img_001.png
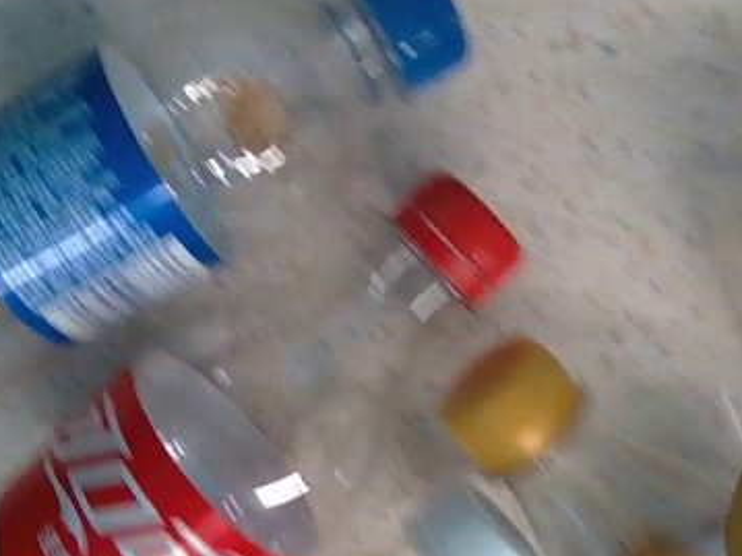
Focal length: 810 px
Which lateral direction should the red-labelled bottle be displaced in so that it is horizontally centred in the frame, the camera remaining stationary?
right
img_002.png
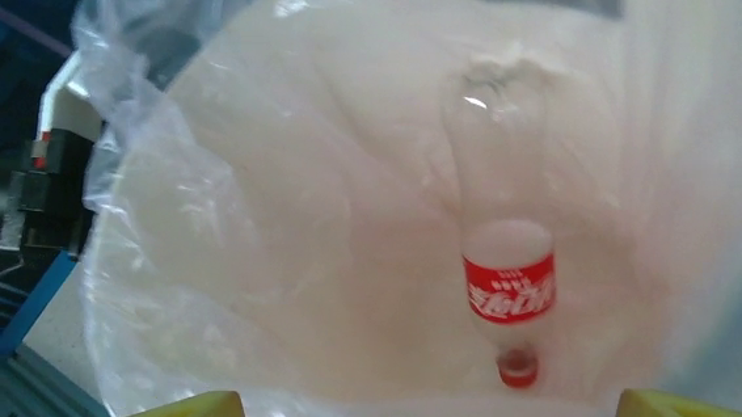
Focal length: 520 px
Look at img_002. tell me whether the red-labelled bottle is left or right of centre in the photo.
right
